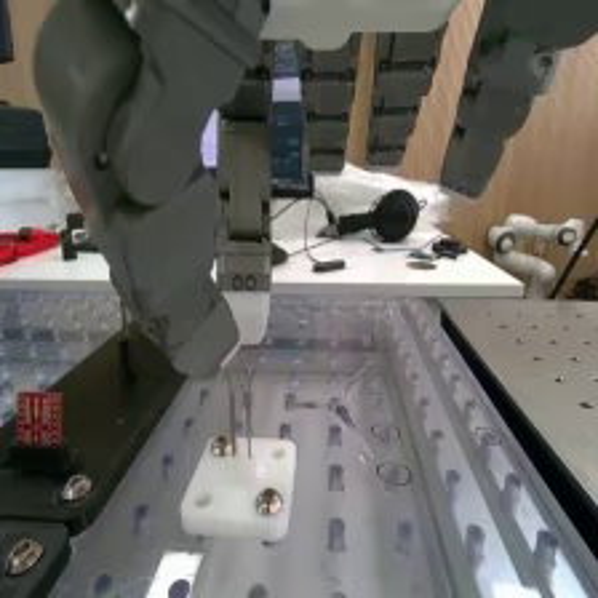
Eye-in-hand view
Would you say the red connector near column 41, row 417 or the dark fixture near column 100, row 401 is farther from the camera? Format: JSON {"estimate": "dark fixture"}
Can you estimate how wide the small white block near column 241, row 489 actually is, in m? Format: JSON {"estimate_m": 0.040}
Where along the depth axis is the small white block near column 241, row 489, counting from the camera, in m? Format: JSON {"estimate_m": 0.141}
